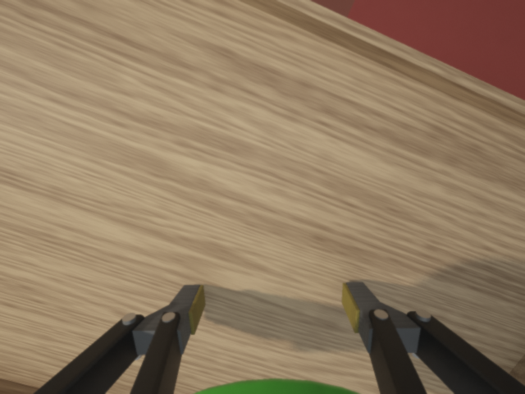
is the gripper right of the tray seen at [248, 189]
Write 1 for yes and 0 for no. 1
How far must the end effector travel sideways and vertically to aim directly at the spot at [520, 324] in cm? About 12.7cm right and 2.1cm down.
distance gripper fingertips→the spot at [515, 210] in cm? It's 11.5cm.
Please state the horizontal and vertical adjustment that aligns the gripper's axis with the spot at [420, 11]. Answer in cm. 5.3cm right and 11.7cm up, roughly.
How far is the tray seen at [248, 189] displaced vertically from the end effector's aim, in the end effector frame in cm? It's 5.0cm up.
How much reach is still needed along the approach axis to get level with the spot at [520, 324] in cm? 0.7cm more.
